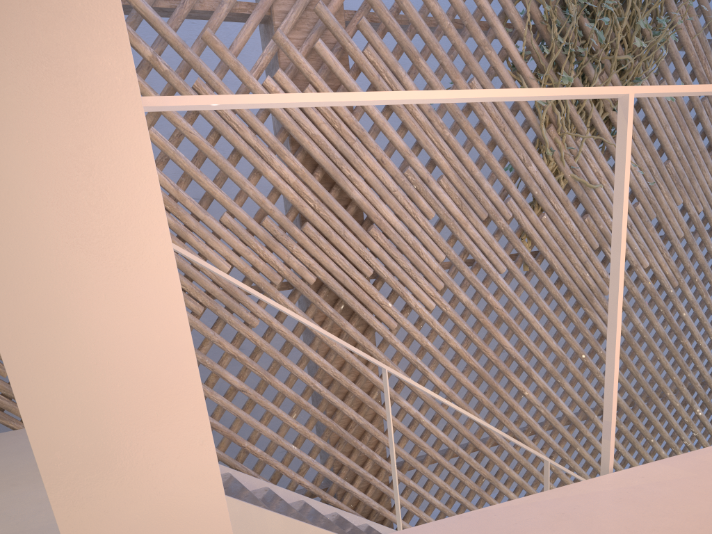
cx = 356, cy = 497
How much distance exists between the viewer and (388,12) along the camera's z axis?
5.92 ft

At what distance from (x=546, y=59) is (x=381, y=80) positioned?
0.78 meters

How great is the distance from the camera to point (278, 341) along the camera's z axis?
3484mm

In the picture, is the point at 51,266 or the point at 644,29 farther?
the point at 644,29

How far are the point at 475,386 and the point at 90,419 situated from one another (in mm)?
2059

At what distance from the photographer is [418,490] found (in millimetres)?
2389

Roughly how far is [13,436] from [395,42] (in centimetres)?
311

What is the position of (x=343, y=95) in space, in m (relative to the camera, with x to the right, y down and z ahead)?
(-0.01, -0.40, 0.57)

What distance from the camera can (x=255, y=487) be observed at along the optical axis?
203cm

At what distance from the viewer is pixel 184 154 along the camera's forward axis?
9.87ft

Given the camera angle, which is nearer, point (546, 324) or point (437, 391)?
point (437, 391)

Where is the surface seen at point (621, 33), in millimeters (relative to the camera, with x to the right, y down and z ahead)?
(1008, -1758, 2167)

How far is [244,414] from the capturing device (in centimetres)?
196

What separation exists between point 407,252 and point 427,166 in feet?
1.06

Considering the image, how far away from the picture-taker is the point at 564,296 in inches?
100

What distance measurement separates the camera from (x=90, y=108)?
426mm

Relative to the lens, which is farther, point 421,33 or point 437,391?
point 437,391

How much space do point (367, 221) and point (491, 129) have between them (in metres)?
0.58

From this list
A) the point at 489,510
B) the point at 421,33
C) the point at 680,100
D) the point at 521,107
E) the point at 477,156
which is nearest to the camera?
the point at 489,510

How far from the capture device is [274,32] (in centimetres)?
176

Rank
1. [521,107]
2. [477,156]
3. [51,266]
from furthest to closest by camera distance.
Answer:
[477,156] → [521,107] → [51,266]

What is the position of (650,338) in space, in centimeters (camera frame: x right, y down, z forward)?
(143, -77, 277)

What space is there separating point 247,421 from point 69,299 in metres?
1.52
